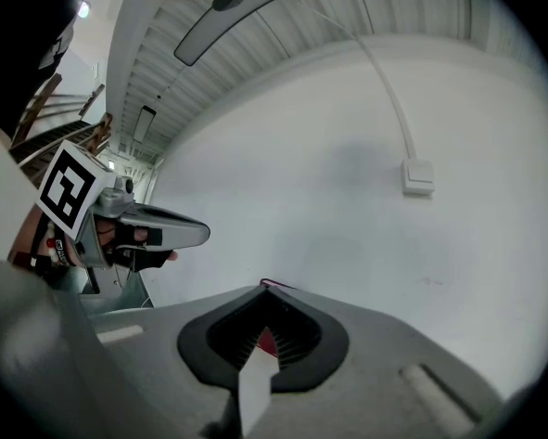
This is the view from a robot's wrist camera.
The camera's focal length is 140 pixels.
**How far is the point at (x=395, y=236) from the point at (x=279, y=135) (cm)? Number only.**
59.4

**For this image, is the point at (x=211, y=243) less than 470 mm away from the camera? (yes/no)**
no

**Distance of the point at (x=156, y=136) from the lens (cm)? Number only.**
199.8

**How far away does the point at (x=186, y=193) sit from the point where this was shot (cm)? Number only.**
100.5

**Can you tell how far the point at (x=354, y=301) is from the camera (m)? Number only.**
0.326

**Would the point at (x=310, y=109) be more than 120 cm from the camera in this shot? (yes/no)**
no

